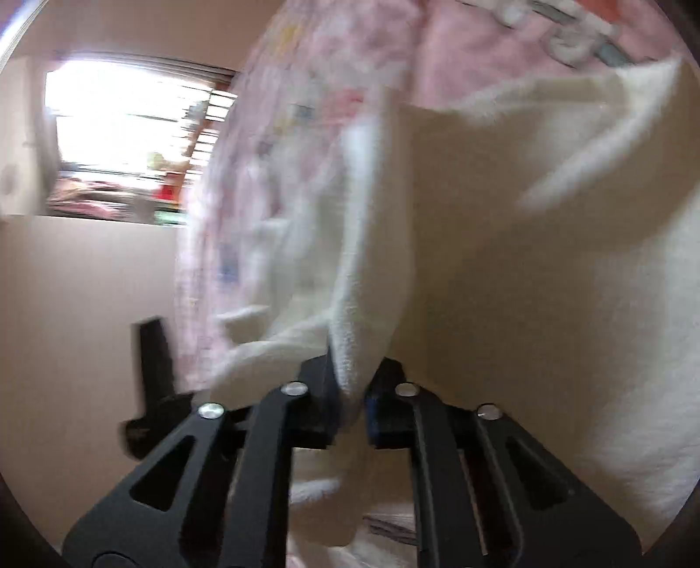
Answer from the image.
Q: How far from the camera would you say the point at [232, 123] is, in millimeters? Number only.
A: 583
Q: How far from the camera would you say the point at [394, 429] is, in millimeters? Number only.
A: 68
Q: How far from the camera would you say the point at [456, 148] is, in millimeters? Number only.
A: 134
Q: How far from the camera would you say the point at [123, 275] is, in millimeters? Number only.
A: 1533
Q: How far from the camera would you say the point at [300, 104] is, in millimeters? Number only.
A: 314
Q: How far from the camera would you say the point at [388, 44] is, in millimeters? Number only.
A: 198
